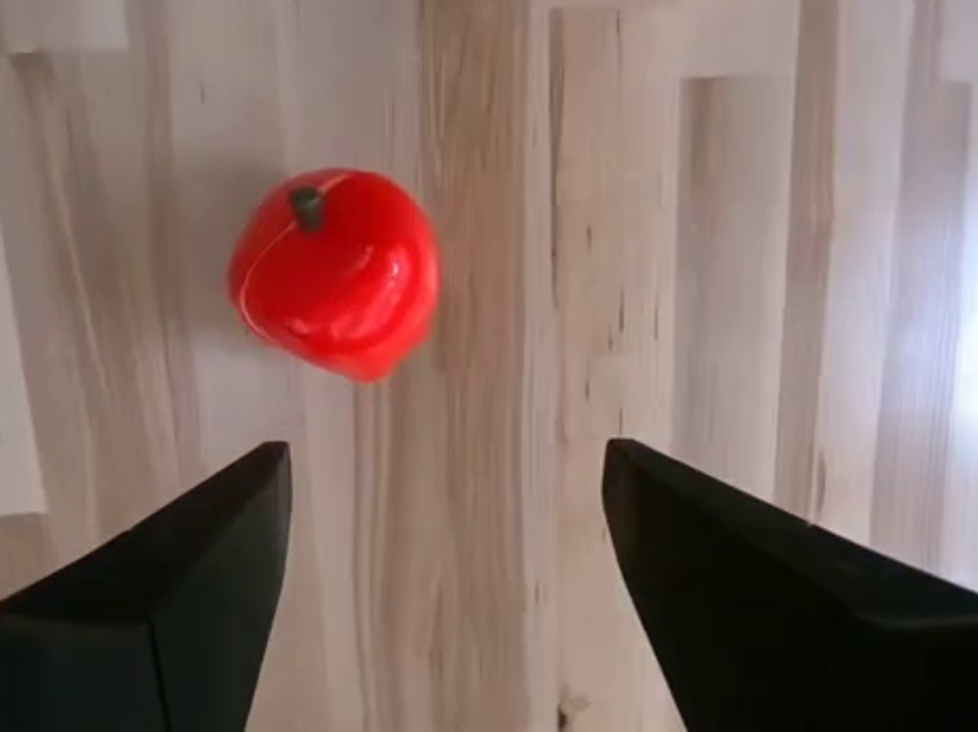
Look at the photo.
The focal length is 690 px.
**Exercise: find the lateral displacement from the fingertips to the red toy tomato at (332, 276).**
Probably 2.5 cm left.

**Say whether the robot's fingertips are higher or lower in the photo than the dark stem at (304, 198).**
In the photo, the robot's fingertips appear lower than the dark stem at (304, 198).

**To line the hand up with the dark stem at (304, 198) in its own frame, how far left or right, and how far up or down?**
The gripper should go 3.2 cm left and 3.1 cm up.

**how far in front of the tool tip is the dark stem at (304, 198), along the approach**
About 7.9 cm along the axis.

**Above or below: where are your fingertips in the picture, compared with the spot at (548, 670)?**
The fingertips appear above the spot at (548, 670) in the picture.

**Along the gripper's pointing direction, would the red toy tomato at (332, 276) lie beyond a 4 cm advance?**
Yes.

